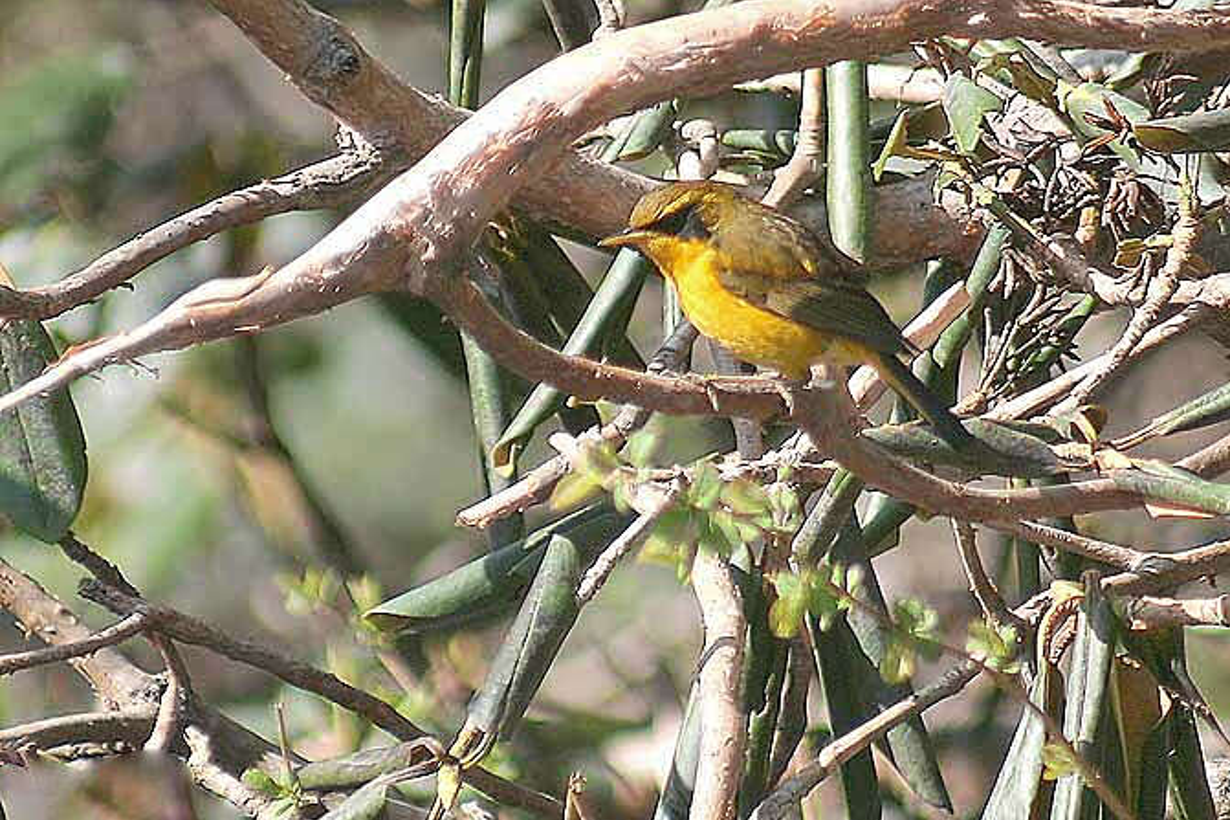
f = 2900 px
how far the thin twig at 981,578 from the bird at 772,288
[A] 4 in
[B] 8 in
[A]

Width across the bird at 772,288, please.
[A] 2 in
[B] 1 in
[A]

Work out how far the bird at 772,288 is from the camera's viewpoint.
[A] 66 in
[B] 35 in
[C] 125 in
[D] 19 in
[B]

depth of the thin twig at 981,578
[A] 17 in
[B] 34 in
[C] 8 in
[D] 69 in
[B]

